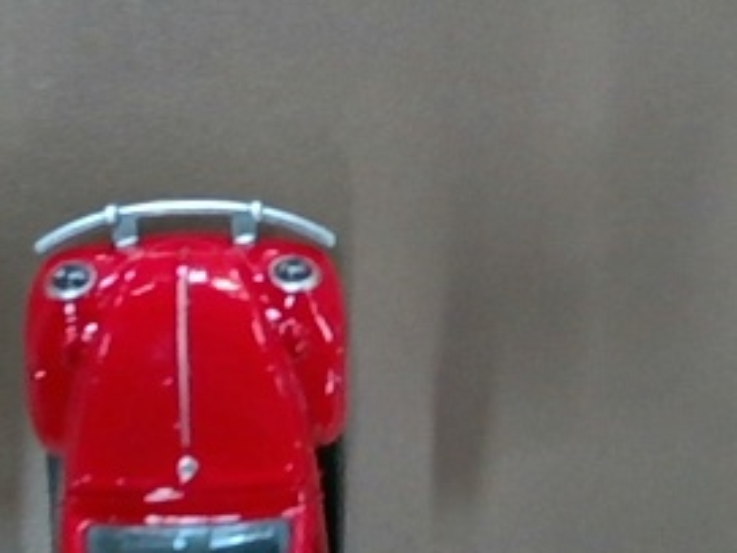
At which pixel can you see the toy, and how far away, in inches?
Answer: (188,445), 5.3 inches
What distance is the surface at (17,120) from the camera at?
Answer: 5.9 inches.
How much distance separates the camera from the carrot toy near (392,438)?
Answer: No carrot toy in view, so I can't say.
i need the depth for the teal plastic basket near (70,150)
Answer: I don't see a teal plastic basket.
